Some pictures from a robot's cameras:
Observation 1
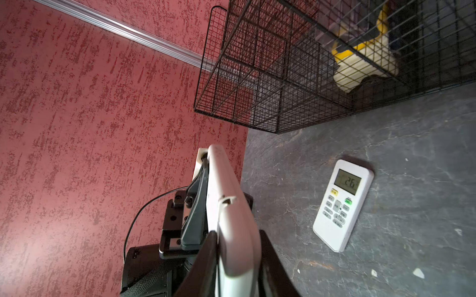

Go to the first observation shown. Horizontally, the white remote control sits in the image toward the right.
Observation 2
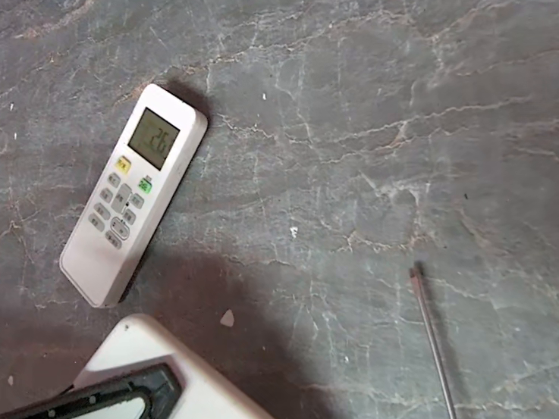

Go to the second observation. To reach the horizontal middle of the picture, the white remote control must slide right.
